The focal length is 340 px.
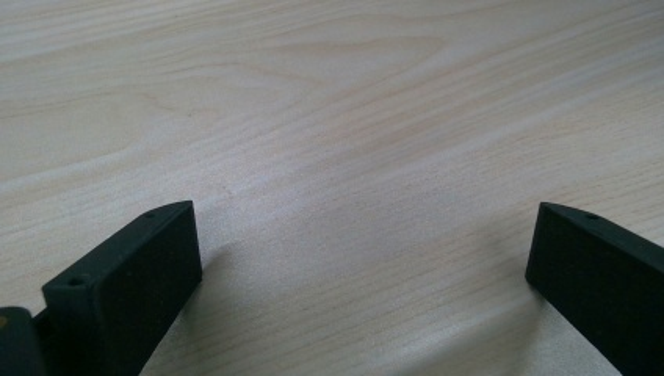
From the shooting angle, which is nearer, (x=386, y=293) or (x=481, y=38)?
(x=386, y=293)

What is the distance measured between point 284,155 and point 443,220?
2.88 inches

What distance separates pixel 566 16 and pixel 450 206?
14.9cm

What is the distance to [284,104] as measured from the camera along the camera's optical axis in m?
0.165

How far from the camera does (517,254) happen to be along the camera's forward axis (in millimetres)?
130

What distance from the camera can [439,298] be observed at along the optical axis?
122mm

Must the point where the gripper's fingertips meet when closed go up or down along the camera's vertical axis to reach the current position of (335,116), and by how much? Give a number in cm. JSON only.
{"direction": "up", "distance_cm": 4.0}

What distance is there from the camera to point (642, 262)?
0.064 metres

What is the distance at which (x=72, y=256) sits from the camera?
0.130 metres

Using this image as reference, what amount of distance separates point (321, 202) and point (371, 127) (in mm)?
45

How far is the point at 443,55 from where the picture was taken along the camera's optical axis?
0.591 ft

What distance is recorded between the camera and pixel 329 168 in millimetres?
148

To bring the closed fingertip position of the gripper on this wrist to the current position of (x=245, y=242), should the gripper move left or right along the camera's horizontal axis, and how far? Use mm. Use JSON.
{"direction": "left", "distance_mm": 44}

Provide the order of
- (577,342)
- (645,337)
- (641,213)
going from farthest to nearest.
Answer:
(641,213)
(577,342)
(645,337)

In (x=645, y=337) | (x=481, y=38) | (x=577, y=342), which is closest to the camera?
(x=645, y=337)

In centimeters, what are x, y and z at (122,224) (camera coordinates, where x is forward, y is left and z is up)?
(13.6, 8.4, -1.5)

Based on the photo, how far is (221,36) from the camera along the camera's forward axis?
188 millimetres

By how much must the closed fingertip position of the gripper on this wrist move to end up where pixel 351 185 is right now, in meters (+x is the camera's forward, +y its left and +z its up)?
(0.032, 0.002, 0.007)

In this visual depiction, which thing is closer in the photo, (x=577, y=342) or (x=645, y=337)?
(x=645, y=337)

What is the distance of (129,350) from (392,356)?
8.1 cm

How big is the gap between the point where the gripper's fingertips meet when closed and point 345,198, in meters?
0.029

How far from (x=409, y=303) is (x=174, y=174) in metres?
0.110

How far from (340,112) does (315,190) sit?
4.3 cm

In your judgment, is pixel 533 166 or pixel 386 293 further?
pixel 533 166

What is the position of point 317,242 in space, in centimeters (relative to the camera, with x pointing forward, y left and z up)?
(13.2, 0.5, -2.1)

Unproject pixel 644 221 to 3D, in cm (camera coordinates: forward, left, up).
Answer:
(13.6, -12.7, -1.4)

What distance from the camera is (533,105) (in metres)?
0.164
